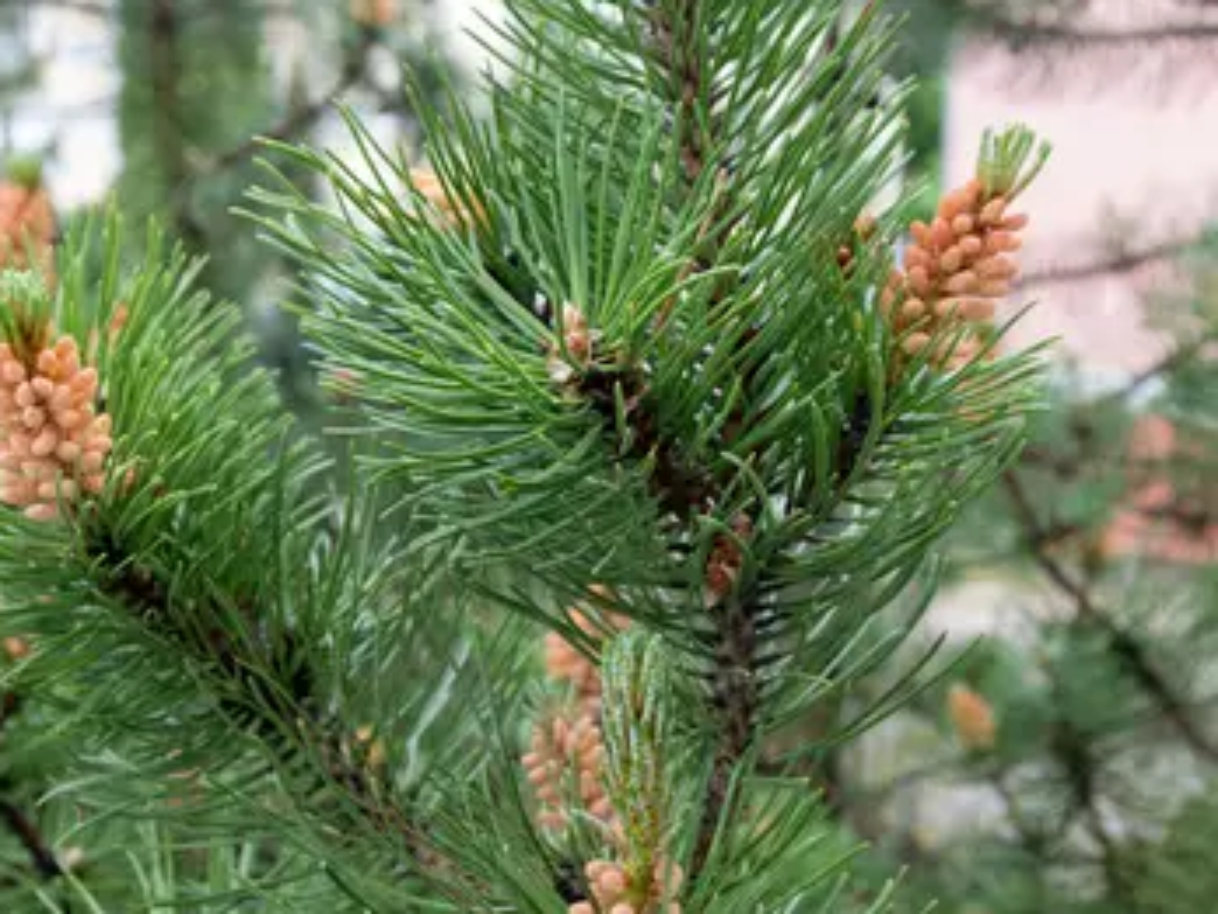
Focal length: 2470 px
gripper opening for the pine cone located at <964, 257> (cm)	2.1
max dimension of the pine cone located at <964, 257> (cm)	4.6
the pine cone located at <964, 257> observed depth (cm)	46.6
